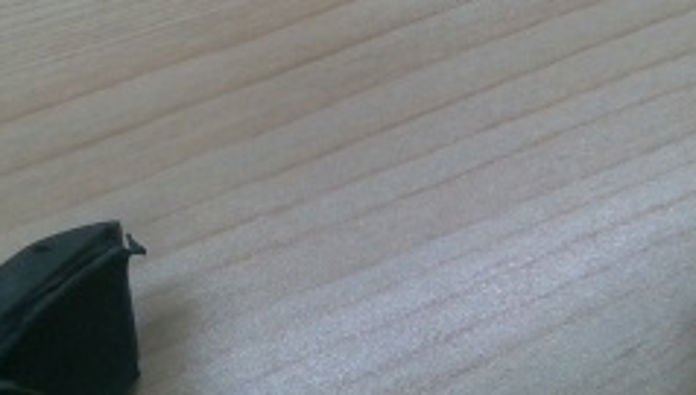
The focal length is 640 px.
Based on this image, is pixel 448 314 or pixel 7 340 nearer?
pixel 7 340

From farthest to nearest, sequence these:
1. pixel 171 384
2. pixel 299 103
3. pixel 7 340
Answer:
1. pixel 299 103
2. pixel 171 384
3. pixel 7 340

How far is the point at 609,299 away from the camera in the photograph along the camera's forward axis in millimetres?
102

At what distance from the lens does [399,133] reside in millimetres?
117

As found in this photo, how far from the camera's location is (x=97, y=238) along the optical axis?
0.083 metres

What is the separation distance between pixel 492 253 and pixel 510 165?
1.8 cm

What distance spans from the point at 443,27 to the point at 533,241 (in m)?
0.048

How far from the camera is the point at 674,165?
11.3 centimetres

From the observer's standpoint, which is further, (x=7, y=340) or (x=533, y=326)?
(x=533, y=326)

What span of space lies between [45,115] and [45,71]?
0.034 feet

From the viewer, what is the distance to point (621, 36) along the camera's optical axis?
126 millimetres

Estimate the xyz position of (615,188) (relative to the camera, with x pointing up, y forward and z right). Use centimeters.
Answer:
(0.2, 11.1, 4.8)

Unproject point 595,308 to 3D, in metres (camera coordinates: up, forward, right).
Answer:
(-0.018, 0.102, 0.040)

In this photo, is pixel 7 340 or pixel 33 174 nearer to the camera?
pixel 7 340

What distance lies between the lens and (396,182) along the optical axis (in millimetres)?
113

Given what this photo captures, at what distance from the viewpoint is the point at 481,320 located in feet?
0.333

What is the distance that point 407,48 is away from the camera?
126 mm

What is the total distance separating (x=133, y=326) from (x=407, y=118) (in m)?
0.060

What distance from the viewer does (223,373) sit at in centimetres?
9.9

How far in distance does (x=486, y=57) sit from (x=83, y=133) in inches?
3.07

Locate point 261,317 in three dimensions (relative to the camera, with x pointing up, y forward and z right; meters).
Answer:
(-0.019, 0.103, -0.014)

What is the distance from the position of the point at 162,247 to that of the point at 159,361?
0.063 ft

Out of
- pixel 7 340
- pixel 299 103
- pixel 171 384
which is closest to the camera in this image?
pixel 7 340
